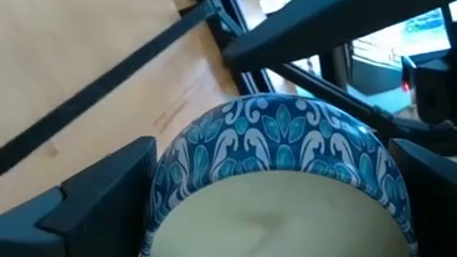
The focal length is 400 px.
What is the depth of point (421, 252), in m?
0.088
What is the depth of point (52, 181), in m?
0.380
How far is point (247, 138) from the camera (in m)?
0.082
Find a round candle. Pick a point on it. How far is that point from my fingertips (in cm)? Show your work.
Where the fingertips would meet: at (270, 156), depth ≈ 11.0 cm
Round candle: at (281, 212), depth ≈ 8.8 cm
Forward = object depth - fingertip depth = 8.8 - 11.0 = -2.2 cm
Right of the fingertips ≈ 0.0 cm
Down from the fingertips ≈ 0.9 cm
Straight-line distance = √(forward² + right² + down²) = √((-2.2)² + 0.0² + 0.9²) = 2.4 cm
